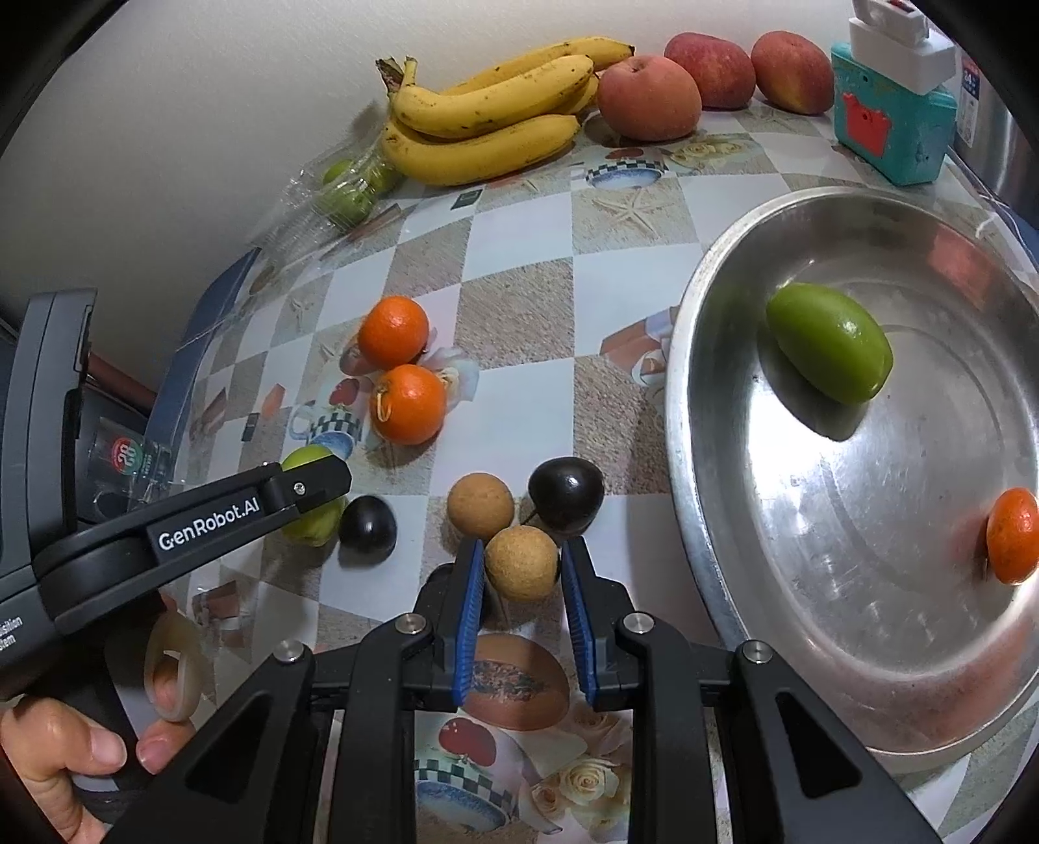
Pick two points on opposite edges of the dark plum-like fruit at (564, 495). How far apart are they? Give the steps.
True size ≈ 2.7 cm
Opposite edges: (531, 475), (595, 515)
Size in pixels = √((595 - 531)² + (515 - 475)²) = 75 px
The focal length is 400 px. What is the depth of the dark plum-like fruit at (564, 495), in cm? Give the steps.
Depth = focal length × true size / size in pixels = 400 × 2.7 / 75 = 14.4 cm
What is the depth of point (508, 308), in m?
0.20
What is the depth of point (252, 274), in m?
0.41
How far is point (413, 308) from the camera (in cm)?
19.3
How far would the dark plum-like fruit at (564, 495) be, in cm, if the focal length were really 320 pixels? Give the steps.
Depth = focal length × true size / size in pixels = 320 × 2.7 / 75 = 11.5 cm
